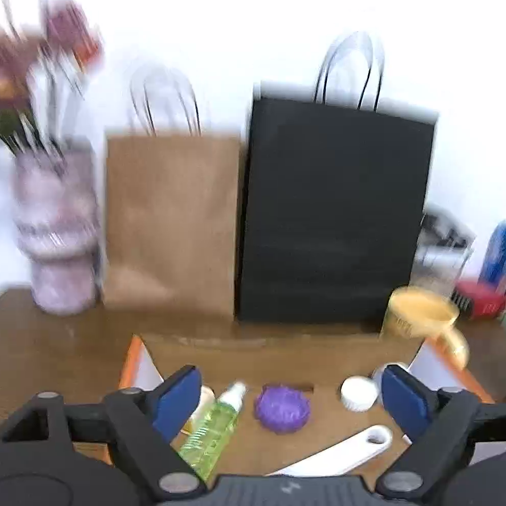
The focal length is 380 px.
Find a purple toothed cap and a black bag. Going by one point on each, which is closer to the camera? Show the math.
Purple toothed cap: at (281, 408), depth ≈ 36.6 cm
Black bag: at (335, 187), depth ≈ 50.1 cm
Compare the depths: 36.6 < 50.1
Closer: purple toothed cap
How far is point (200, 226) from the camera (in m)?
0.527
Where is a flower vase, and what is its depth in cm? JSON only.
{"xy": [54, 191], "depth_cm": 42.3}
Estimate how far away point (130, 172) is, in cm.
50.5
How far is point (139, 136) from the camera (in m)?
0.489
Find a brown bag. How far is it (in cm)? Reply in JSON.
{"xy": [170, 185], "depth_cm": 51.0}
